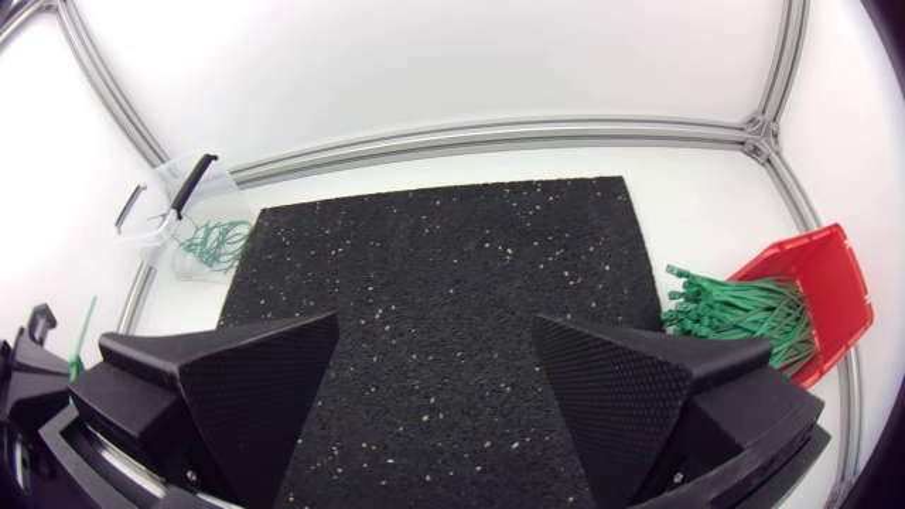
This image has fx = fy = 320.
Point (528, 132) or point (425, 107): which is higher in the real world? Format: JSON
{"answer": "point (425, 107)"}
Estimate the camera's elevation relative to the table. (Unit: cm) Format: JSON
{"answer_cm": 33.2}
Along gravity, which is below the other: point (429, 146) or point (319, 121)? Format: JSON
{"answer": "point (429, 146)"}
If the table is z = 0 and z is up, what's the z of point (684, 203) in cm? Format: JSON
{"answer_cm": 0.0}
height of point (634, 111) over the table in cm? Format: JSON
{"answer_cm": 4.0}
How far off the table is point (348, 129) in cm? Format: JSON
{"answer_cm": 5.3}
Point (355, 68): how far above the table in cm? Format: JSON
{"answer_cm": 16.3}
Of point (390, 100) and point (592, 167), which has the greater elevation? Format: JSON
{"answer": "point (390, 100)"}
